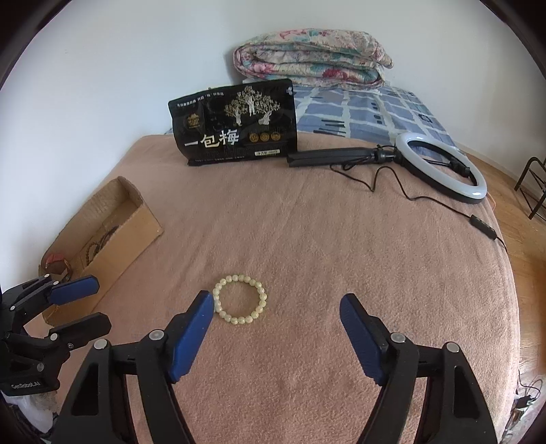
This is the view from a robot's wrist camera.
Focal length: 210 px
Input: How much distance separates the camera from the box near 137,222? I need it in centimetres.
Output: Somewhere near 24.0 centimetres.
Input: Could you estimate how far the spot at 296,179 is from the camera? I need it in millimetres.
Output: Roughly 337 millimetres from the viewpoint.
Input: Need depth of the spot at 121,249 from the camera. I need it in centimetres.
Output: Looks like 23.3 centimetres.
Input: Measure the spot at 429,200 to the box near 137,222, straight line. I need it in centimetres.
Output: About 45.8 centimetres, straight-line.
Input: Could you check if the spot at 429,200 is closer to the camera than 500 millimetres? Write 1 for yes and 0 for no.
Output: 1
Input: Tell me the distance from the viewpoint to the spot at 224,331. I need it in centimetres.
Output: I'd say 19.9 centimetres.
